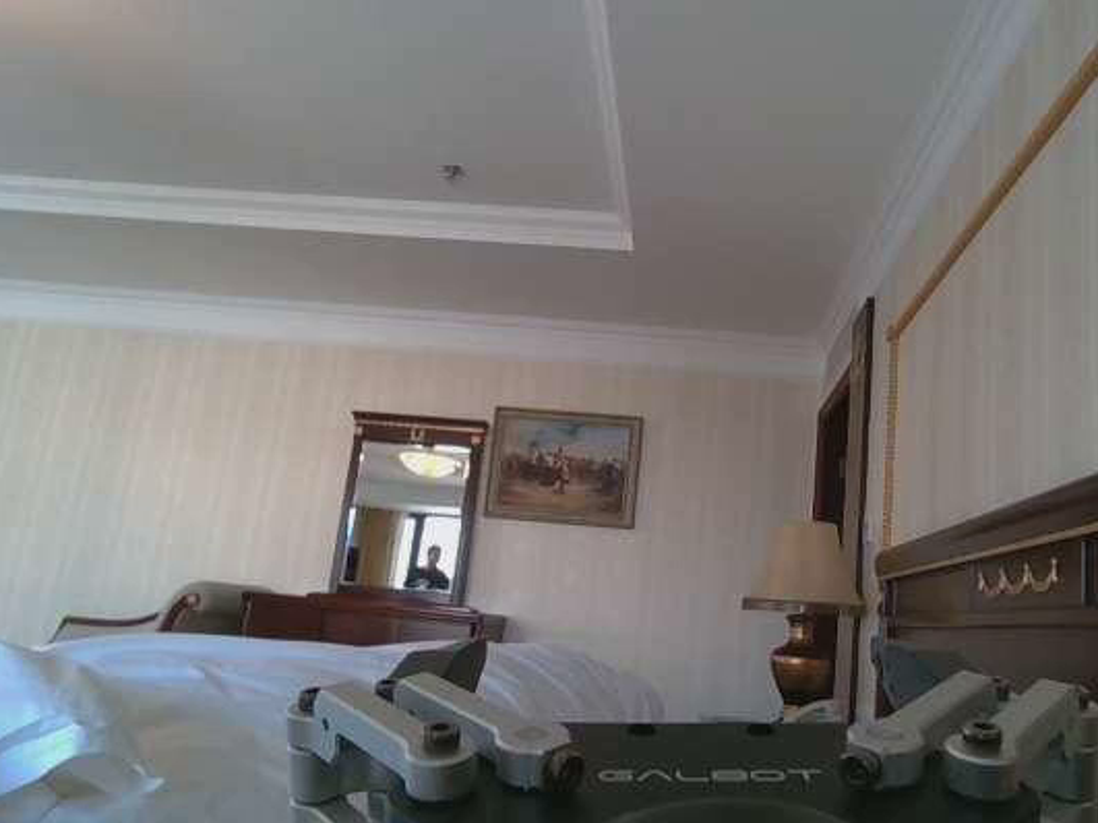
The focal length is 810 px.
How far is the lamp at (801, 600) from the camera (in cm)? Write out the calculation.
Real span: about 55.4 cm
Edges: (777, 532), (831, 684)
Span in pixels = sqrt((831 - 777)^2 + (684 - 532)^2) = 161 px
Depth = focal length * real span / span in pixels = 810 * 55.4 / 161 = 278.7 cm
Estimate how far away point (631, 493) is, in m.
4.256
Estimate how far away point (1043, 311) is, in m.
1.554
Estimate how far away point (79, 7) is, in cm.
245.3
